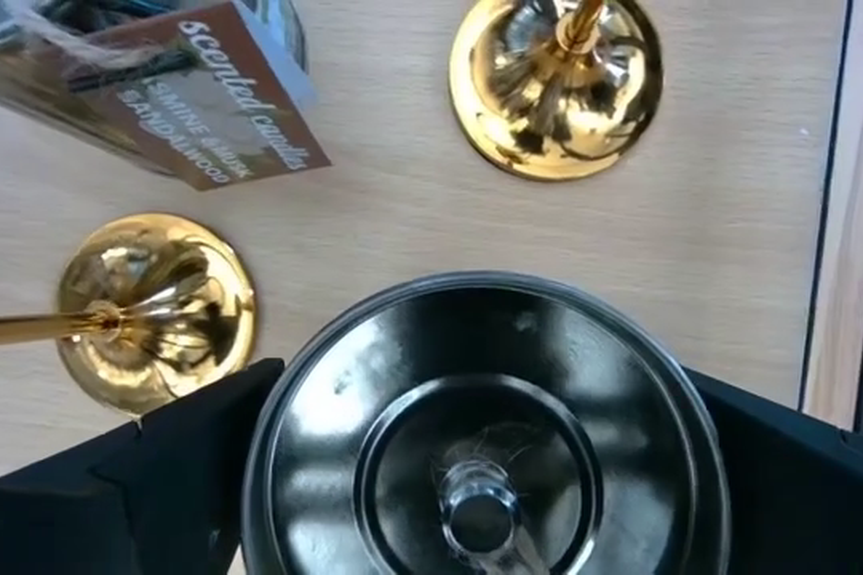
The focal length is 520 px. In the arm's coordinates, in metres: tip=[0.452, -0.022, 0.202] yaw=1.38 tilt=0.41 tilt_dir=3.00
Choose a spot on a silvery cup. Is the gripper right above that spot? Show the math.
Silvery cup: pixel (485, 440)
Where the gripper would land: (464, 383)
Gap right in the image ≈ 0.001 m
Gap up in the image ≈ -0.005 m
Image right, in the arm's axes = (cos(yaw), sin(yaw)) = (cos(1.38), sin(1.38)) = (0.190, 0.982)
Image up, in the arm's axes = (-sin(yaw), cos(yaw)) = (-0.982, 0.190)
Move = gap right * image right + gap up * image up = 0.001 * (0.190, 0.982) + (-0.005) * (-0.982, 0.190) = (0.005, 0.000) m
Target = tip + move = (0.452, -0.022) + (0.005, 0.000) = (0.457, -0.022) m
Length of the move = sqrt(0.005^2 + 0.000^2) = 0.005 m
Lined up (within 0.02 m)? 0.005 < 0.02, so yes
